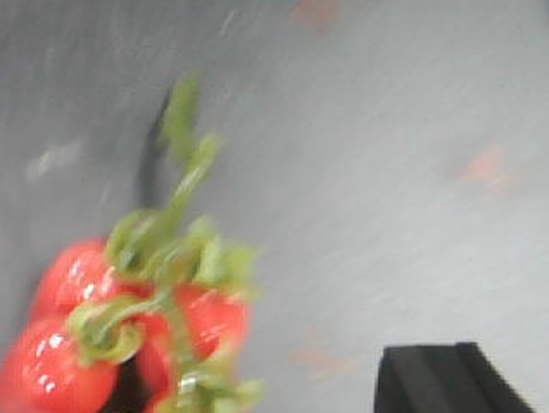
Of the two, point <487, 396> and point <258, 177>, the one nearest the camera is point <487, 396>.
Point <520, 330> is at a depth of 21.0 centimeters.
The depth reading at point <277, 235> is 20.7 centimeters.
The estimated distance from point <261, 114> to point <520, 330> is 7.9 centimeters.
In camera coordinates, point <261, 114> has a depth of 21.3 centimeters.
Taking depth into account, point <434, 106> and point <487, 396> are 12.9 centimeters apart.
